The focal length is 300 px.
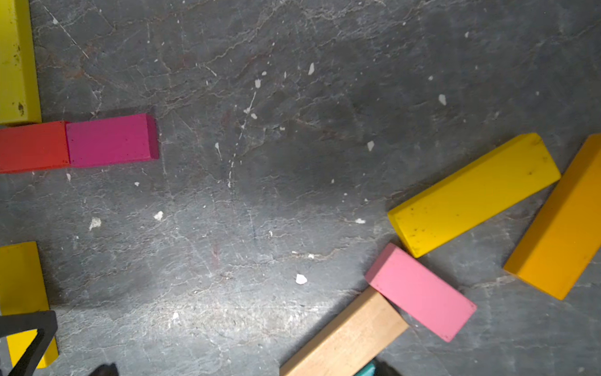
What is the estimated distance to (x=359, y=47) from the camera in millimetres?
210

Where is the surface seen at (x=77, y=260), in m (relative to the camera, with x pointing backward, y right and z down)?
(-0.204, -0.172, 0.052)

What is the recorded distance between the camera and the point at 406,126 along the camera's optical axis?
0.701ft

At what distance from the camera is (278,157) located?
210 millimetres

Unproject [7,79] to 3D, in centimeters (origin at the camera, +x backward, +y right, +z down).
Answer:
(-18.5, -20.6, -7.2)

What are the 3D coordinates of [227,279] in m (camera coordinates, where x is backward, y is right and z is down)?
(-0.211, -0.054, 0.062)

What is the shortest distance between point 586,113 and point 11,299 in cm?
40.5

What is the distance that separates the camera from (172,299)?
209mm

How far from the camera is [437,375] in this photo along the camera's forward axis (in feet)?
0.72

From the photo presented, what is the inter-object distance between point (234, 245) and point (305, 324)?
7.3 cm

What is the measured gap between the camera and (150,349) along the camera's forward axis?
8.25 inches

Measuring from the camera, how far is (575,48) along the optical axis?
0.712ft

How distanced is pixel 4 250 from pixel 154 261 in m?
0.11

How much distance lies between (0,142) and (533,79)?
358 mm

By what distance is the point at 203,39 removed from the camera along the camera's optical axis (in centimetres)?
20.5

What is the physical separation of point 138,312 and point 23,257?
9.2 centimetres

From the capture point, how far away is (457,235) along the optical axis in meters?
0.20

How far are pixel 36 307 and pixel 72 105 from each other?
143 mm
